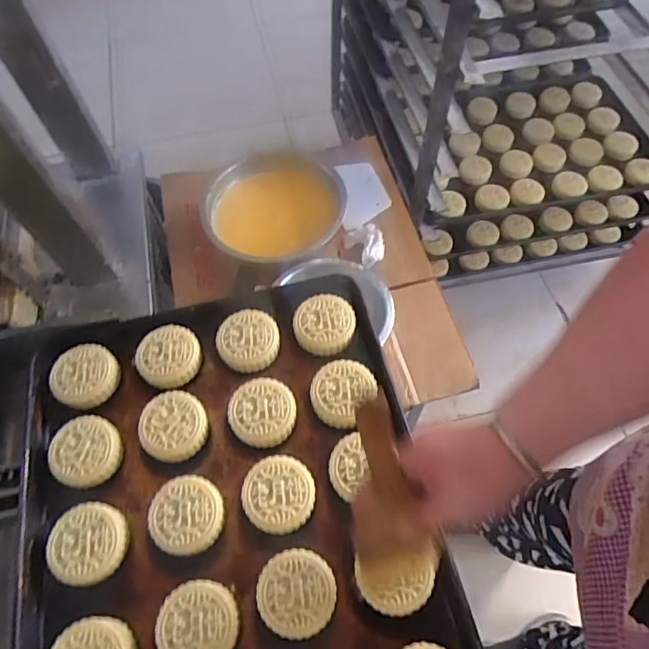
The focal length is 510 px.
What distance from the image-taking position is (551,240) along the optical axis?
4.152 feet

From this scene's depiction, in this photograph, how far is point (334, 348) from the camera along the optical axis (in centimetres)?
59.0

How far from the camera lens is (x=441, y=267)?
1.24 metres

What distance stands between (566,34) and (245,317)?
1.27 meters

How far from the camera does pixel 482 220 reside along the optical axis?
1198 millimetres

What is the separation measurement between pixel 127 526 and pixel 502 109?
124.2cm

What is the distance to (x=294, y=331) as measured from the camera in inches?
23.68

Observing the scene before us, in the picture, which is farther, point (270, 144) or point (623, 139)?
point (270, 144)

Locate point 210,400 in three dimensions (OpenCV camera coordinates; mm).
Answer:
(-130, 86, 581)

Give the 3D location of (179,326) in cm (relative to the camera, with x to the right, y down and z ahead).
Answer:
(-17.3, 0.2, 60.9)

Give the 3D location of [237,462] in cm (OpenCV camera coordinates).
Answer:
(-9.3, 14.7, 54.3)

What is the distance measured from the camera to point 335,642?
468 mm

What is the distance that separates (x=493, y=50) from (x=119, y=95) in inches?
60.71

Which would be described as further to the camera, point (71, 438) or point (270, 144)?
point (270, 144)

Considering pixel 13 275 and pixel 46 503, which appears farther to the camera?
pixel 13 275

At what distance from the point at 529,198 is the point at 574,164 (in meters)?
0.16

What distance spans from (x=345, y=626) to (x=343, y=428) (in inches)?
7.43

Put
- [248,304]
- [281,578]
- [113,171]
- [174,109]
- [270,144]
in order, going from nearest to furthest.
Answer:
[281,578] < [248,304] < [113,171] < [270,144] < [174,109]

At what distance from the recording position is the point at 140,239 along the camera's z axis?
74.9 centimetres

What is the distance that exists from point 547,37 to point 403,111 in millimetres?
443

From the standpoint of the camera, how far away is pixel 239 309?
62.6cm

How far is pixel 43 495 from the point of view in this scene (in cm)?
52.8

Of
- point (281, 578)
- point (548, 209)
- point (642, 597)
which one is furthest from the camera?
point (548, 209)
